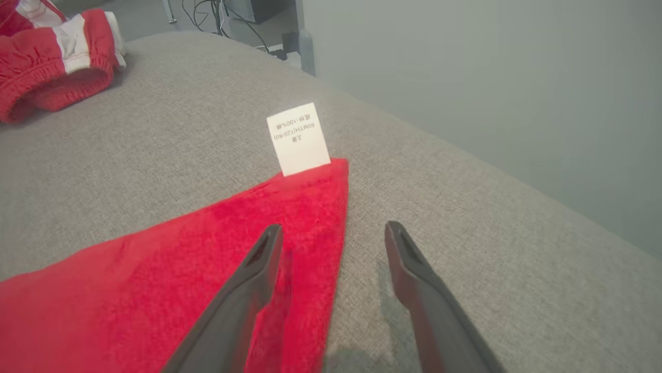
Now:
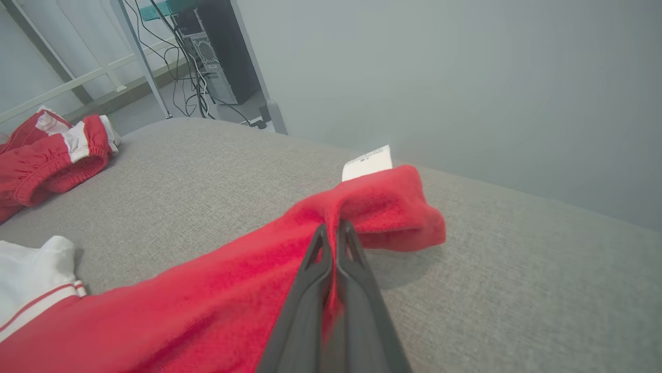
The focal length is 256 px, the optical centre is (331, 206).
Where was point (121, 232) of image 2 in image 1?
[139, 196]
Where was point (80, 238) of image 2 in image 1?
[79, 189]
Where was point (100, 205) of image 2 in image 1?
[106, 145]
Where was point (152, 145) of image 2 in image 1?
[170, 67]
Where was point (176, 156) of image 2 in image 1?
[205, 91]
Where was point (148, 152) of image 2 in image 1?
[165, 75]
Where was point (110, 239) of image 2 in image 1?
[125, 203]
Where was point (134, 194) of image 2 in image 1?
[152, 138]
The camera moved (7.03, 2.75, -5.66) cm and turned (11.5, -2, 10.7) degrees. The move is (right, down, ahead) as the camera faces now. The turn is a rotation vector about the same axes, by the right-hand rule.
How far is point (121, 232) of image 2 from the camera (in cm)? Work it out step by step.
Match in image 1: (139, 196)
Lens distortion: small
Without the rotation = (139, 196) rotated by (-11.5, 2, -10.7) degrees = (154, 282)
Parallax in y = 282 - 232 = 50 px
Pixels from centre = 282 - 206 = 76 px
Depth = (focal length * move down - pixels from centre * move ahead) / parallax = (256 * 2.75 - 76 * (-5.66)) / 50 = (704 - (-430.16)) / 50 = 1134.16 / 50 = 22.7 cm
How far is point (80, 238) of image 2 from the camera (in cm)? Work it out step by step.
Match in image 1: (79, 189)
Lens distortion: too large to triangulate
Estimated depth ≈ 23.8 cm
